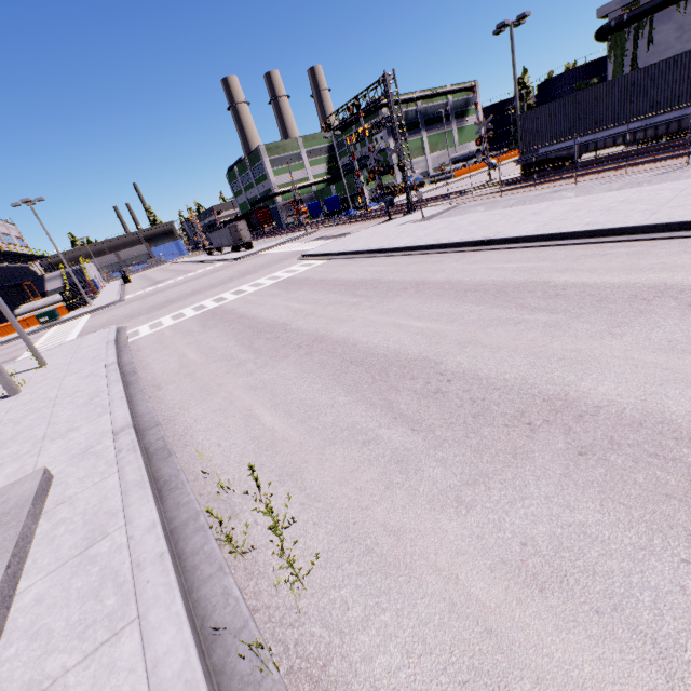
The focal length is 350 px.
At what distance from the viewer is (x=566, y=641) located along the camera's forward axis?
2223mm

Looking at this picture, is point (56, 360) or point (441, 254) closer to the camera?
point (441, 254)

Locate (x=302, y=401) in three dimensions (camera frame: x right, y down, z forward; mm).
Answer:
(-736, 959, 5961)

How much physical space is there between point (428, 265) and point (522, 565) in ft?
33.9

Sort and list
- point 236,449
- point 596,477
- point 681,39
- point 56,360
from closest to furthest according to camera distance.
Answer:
point 596,477, point 236,449, point 56,360, point 681,39

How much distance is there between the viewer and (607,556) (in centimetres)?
258

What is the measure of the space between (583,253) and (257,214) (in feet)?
212

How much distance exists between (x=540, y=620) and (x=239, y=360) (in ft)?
25.2

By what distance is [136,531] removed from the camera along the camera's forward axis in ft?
12.6

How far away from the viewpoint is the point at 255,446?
16.9ft

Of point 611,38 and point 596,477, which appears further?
point 611,38

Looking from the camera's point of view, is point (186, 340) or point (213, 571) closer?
point (213, 571)

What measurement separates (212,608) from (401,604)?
1.66 metres

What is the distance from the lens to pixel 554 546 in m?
2.75

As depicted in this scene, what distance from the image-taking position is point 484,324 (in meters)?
6.61

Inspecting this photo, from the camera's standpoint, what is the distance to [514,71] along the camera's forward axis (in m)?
24.6

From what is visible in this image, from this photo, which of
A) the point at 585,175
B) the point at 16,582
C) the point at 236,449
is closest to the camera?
the point at 16,582

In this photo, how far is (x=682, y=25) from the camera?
26938 mm

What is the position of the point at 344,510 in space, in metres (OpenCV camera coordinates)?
(-0.01, 1.74, 3.65)

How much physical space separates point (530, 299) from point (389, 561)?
234 inches

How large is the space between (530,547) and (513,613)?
54 cm

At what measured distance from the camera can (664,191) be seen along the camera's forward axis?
34.8 feet

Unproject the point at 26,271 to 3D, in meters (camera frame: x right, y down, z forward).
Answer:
(-51.97, -12.05, 56.28)
